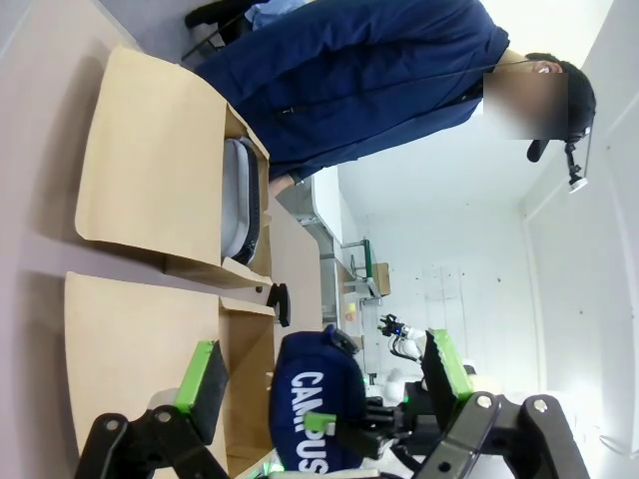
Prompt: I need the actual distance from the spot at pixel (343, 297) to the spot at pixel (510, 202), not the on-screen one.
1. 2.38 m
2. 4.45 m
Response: 1.

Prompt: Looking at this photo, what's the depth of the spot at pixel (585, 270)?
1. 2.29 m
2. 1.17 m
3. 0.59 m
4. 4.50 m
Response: 1.

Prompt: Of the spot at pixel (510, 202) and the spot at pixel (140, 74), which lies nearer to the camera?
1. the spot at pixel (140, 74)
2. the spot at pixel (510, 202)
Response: 1.

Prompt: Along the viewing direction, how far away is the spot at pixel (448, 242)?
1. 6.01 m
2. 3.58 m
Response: 2.

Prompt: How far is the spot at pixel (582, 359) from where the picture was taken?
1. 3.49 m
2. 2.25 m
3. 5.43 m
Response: 2.

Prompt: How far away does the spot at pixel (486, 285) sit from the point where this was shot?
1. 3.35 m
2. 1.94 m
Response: 1.

